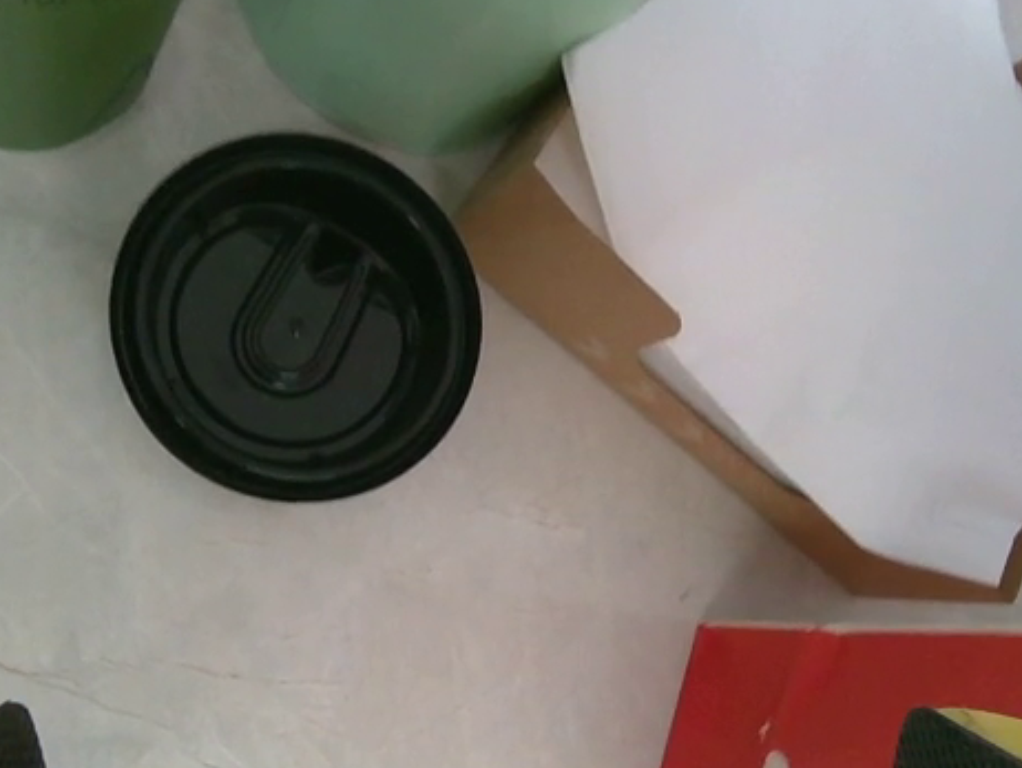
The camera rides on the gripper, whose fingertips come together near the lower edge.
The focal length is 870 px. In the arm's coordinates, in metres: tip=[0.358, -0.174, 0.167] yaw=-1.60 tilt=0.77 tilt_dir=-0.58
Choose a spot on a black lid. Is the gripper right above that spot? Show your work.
Black lid: at (299, 324)
Going straight down, the gripper lands at: (202, 660)
Error right in the picture ≈ 0.016 m
Error up in the picture ≈ 0.087 m
Picture right, in the arm's axes = (cos(yaw), sin(yaw)) = (cos(-1.60), sin(-1.60)) = (-0.029, -1.000)
Picture up, in the arm's axes = (-sin(yaw), cos(yaw)) = (1.000, -0.029)
Move = error right * picture right + error up * picture up = 0.016 * (-0.029, -1.000) + 0.087 * (1.000, -0.029) = (0.087, -0.019) m
New position = tip + move = (0.358, -0.174) + (0.087, -0.019) = (0.445, -0.193) m
Length of the move = sqrt(0.087^2 + (-0.019)^2) = 0.089 m
Lined up (within 0.02 m)? 0.089 >= 0.02, so no
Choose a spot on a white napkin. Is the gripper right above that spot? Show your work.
White napkin: at (912, 293)
Going straight down, the gripper lands at: (202, 660)
Error right in the picture ≈ 0.212 m
Error up in the picture ≈ 0.113 m
Picture right, in the arm's axes = (cos(yaw), sin(yaw)) = (cos(-1.60), sin(-1.60)) = (-0.029, -1.000)
Picture up, in the arm's axes = (-sin(yaw), cos(yaw)) = (1.000, -0.029)
Move = error right * picture right + error up * picture up = 0.212 * (-0.029, -1.000) + 0.113 * (1.000, -0.029) = (0.107, -0.215) m
New position = tip + move = (0.358, -0.174) + (0.107, -0.215) = (0.465, -0.389) m
Length of the move = sqrt(0.107^2 + (-0.215)^2) = 0.240 m
Lined up (within 0.02 m)? 0.240 >= 0.02, so no
